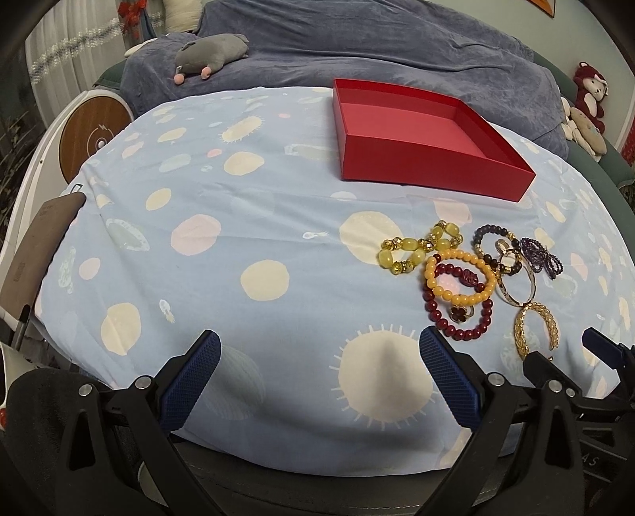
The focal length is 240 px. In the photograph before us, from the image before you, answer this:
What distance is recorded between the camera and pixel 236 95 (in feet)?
1.31

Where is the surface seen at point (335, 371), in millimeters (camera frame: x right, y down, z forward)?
(10, 66, 132)

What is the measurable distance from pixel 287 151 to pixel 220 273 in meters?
0.16

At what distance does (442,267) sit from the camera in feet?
0.56

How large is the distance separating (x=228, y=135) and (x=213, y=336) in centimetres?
28.7

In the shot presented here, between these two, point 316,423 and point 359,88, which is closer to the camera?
point 316,423

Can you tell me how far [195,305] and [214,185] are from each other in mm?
131

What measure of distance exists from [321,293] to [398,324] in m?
0.06

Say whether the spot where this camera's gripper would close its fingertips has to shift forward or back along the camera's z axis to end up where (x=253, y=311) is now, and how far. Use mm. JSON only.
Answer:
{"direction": "forward", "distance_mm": 22}

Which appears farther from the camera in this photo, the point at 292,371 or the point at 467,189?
the point at 467,189

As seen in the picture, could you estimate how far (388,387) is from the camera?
12.5 cm

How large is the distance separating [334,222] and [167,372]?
0.526 feet

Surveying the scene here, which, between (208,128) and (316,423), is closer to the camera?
(316,423)

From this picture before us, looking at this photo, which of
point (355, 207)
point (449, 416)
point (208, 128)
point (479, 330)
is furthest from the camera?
point (208, 128)

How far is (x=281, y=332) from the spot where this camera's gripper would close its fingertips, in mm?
29

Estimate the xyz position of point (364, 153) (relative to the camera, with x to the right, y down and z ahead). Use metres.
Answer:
(0.042, -0.095, 0.206)

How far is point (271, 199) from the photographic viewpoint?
0.21 metres

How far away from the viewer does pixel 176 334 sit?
0.14 metres

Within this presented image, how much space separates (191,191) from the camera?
221 millimetres

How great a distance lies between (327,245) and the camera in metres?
0.18

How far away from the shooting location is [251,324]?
0.15 m

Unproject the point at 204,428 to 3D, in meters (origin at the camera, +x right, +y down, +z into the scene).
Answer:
(-0.067, 0.100, 0.106)

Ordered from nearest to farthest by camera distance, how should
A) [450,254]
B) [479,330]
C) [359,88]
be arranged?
[479,330] → [450,254] → [359,88]

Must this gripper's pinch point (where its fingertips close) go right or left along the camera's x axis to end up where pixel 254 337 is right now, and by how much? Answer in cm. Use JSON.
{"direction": "left", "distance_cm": 3.9}

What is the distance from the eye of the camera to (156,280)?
0.16 meters

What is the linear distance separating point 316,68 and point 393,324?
37.99 inches

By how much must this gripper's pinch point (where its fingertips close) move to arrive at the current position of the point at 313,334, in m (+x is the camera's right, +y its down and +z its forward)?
(-0.003, 0.012, 0.014)
